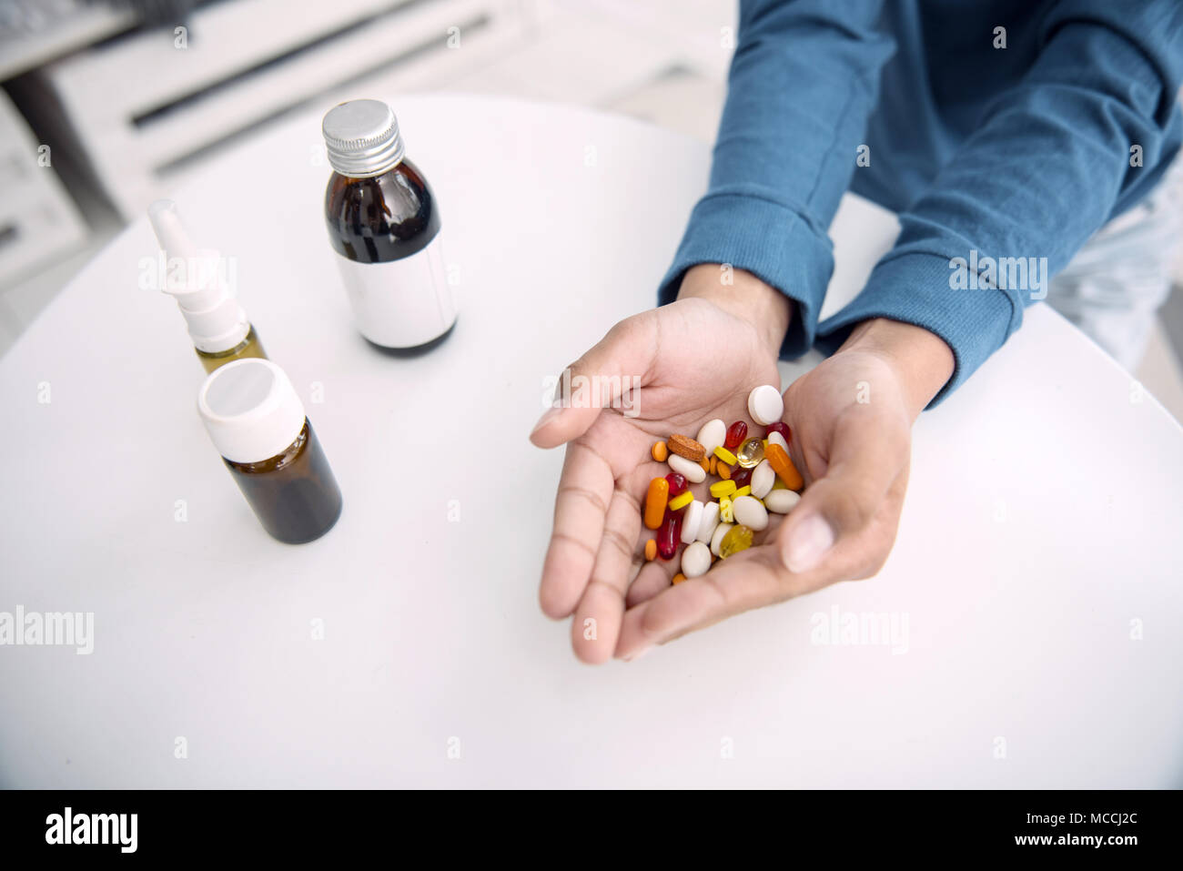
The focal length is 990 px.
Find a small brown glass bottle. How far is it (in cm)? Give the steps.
Position in the image: (386, 229)
Edge pixels: (350, 102), (417, 350)
Apparent size = √((417 - 350)² + (350 - 102)²) = 257 px
Actual size ≈ 11.0 cm
Distance = focal length × actual size / apparent size = 990 × 11.0 / 257 = 42.4 cm
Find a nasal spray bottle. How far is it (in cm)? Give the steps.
Position in the image: (202, 294)
Edge pixels: (155, 201), (237, 359)
Apparent size = √((237 - 155)² + (359 - 201)²) = 178 px
Actual size ≈ 7.4 cm
Distance = focal length × actual size / apparent size = 990 × 7.4 / 178 = 41.2 cm
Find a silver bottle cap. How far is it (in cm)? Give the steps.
Position in the image: (362, 137)
Edge pixels: (329, 110), (394, 166)
Apparent size = √((394 - 329)² + (166 - 110)²) = 86 px
Actual size ≈ 3.4 cm
Distance = focal length × actual size / apparent size = 990 × 3.4 / 86 = 39.1 cm
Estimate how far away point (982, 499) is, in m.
0.434
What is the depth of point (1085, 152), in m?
0.481
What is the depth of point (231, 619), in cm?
40.7
